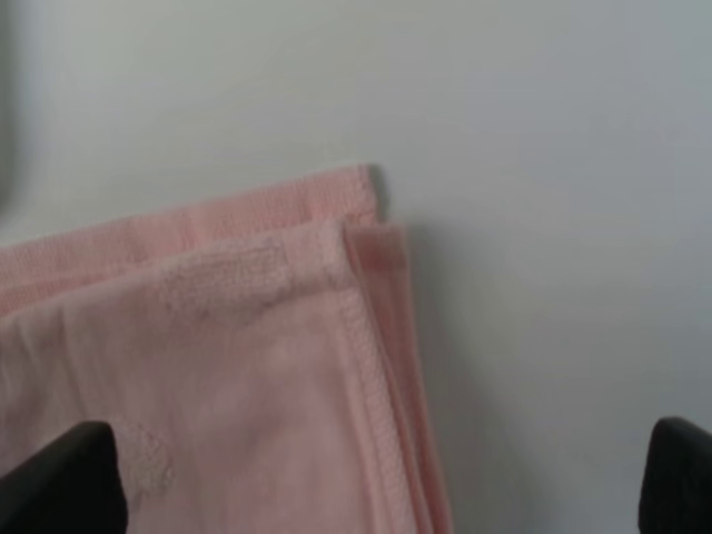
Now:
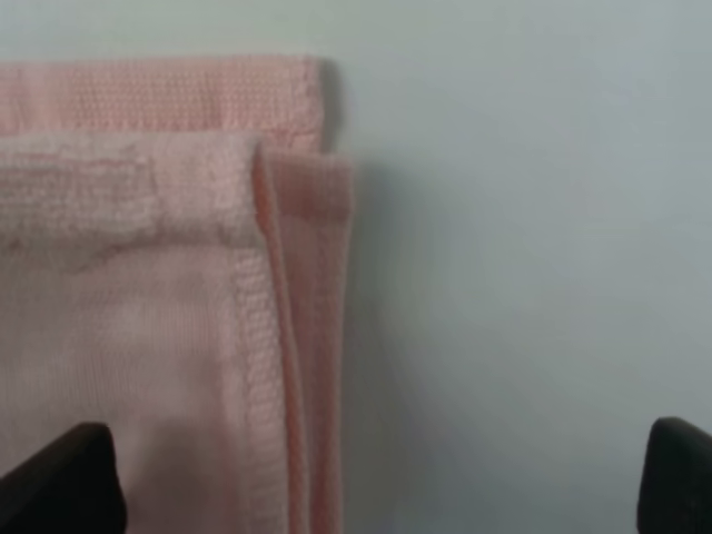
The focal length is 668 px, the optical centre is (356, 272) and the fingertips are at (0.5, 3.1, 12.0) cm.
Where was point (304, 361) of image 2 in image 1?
[395, 367]
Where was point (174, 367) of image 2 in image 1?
[312, 380]
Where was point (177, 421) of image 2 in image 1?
[320, 418]
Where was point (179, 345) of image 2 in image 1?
[313, 364]
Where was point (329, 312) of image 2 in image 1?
[406, 331]
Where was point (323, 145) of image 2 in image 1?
[379, 218]
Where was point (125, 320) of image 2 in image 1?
[277, 354]
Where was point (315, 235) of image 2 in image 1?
[387, 279]
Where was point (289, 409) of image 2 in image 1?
[392, 397]
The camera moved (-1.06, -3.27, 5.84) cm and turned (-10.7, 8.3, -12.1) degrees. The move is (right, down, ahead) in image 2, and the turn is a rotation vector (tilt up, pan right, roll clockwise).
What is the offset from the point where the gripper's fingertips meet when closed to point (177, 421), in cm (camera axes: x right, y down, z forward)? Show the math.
In image 1: (320, 418)
Lens distortion: small
Without the rotation = (320, 418) rotated by (10.7, -8.3, 12.1) degrees = (207, 272)
Disparity in y = 272 - 421 = -149 px
Pixels from centre = 272 - 272 = 0 px
Depth = (focal length × move down - pixels from centre × move ahead) / disparity = (668 × (-3.27) - 0 × 5.84) / (-149) = (-2184.36 - 0) / (-149) = -2184.36 / (-149) = 14.7 cm
Right of the camera = (x - centre x) × depth / focal length = (177 - 356) × 14.7 / 668 = -3.9 cm
Down from the camera = (y - centre y) × depth / focal length = (421 - 272) × 14.7 / 668 = 3.3 cm
Offset = (right, down, depth) - fingertips = (-3.9, 3.3, 14.7) - (0.5, 3.1, 12.0) = (-4.4, 0.2, 2.7) cm
Between the fingers? no
